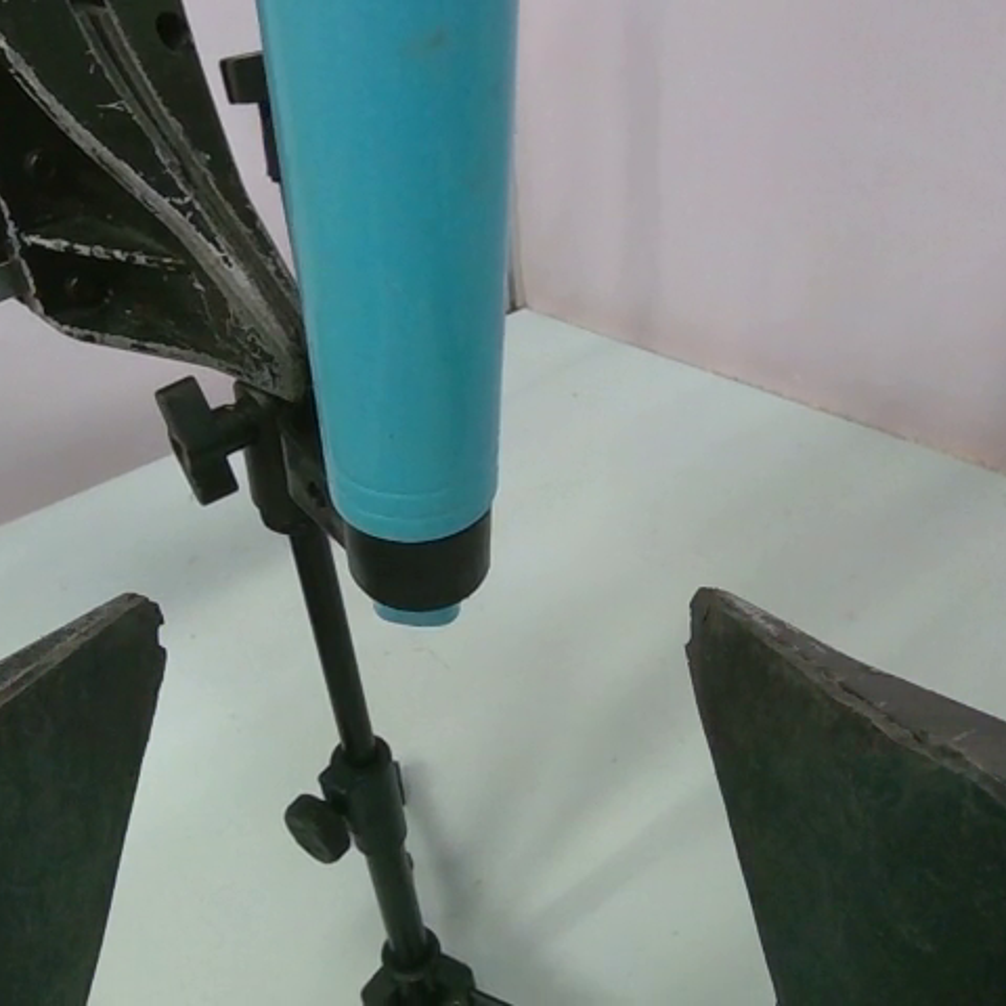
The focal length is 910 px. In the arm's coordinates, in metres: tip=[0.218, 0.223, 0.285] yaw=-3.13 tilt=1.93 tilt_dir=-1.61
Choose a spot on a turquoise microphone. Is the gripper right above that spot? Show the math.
Turquoise microphone: at (390, 72)
Going straight down, the gripper lands at: (423, 610)
Offset right in the picture ≈ 0.007 m (measured in the arm's xy plane; from this camera angle, the point appears left of the landing spot)
Offset up in the picture ≈ -0.001 m
Picture right, in the arm's axes = (cos(yaw), sin(yaw)) = (cos(-3.13), sin(-3.13)) = (-1.000, -0.012)
Picture up, in the arm's axes = (-sin(yaw), cos(yaw)) = (0.012, -1.000)
Move = offset right * picture right + offset up * picture up = 0.007 * (-1.000, -0.012) + (-0.001) * (0.012, -1.000) = (-0.007, 0.001) m
New position = tip + move = (0.218, 0.223) + (-0.007, 0.001) = (0.211, 0.224) m
Length of the move = sqrt((-0.007)^2 + 0.001^2) = 0.007 m
Lined up (within 0.02 m)? 0.007 < 0.02, so yes
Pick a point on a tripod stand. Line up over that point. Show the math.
Tripod stand: at (342, 818)
Going straight down, the gripper lands at: (423, 610)
Offset right in the picture ≈ -0.043 m
Offset up in the picture ≈ 0.067 m (measured in the arm's xy plane; from this camera angle, the point appears below the landing spot)
Picture right, in the arm's axes = (cos(yaw), sin(yaw)) = (cos(-3.13), sin(-3.13)) = (-1.000, -0.012)
Picture up, in the arm's axes = (-sin(yaw), cos(yaw)) = (0.012, -1.000)
Move = offset right * picture right + offset up * picture up = -0.043 * (-1.000, -0.012) + 0.067 * (0.012, -1.000) = (0.044, -0.066) m
New position = tip + move = (0.218, 0.223) + (0.044, -0.066) = (0.262, 0.157) m
Length of the move = sqrt(0.044^2 + (-0.066)^2) = 0.079 m
Lined up before the move (within 0.02 m)? 0.079 >= 0.02, so no
